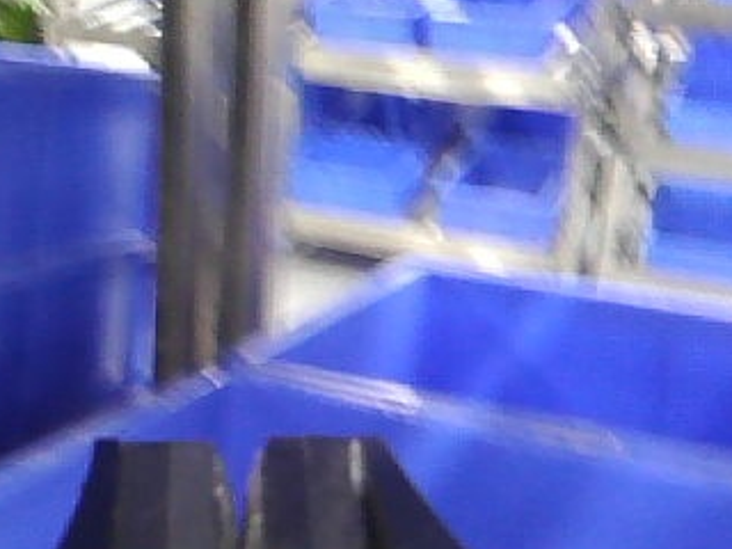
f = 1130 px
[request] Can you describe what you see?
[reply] I see a blurry view of large blue bins in front of my dark gripper fingers, with upright metal posts and a pale rack of blue containers behind them.
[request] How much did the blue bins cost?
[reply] I can't tell from the photo.
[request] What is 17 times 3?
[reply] It's 51.
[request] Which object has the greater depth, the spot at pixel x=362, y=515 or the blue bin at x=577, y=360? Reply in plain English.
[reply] The blue bin at x=577, y=360 is deeper.
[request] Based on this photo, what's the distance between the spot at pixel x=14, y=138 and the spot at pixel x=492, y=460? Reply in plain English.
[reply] 44.5 cm or so.
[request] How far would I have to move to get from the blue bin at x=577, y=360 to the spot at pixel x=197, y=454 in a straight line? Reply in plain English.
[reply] My estimate is 96.0 cm.
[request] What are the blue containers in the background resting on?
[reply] They are resting on the pale shelves of a rack.
